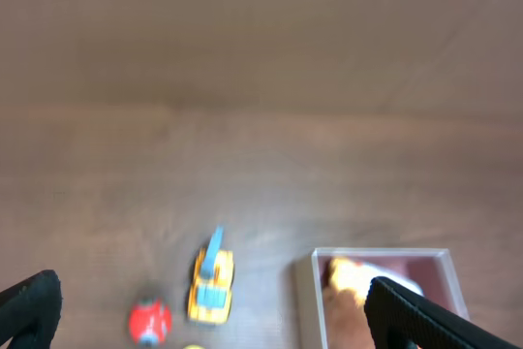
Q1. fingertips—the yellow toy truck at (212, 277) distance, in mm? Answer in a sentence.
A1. From the fingertips, the distance to the yellow toy truck at (212, 277) comes to 344 mm.

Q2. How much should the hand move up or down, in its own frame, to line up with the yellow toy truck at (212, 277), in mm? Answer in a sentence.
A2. The up/down offset of the yellow toy truck at (212, 277) from the tool axis, in gripper coordinates, is 237 mm down.

